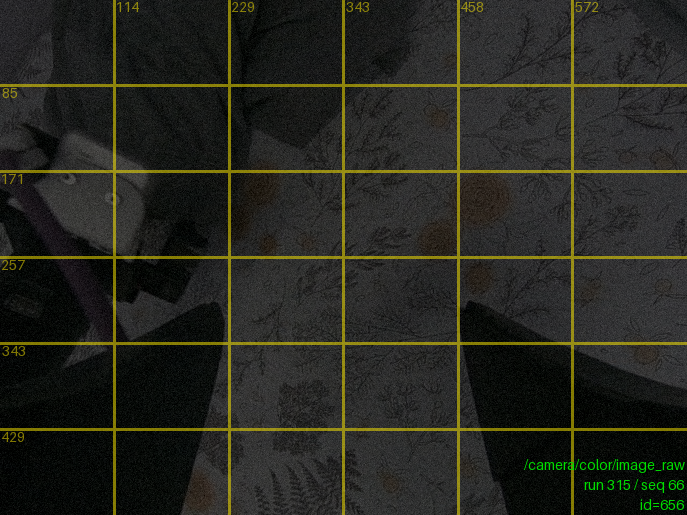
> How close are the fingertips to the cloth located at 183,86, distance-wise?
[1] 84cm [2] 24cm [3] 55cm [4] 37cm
[2]
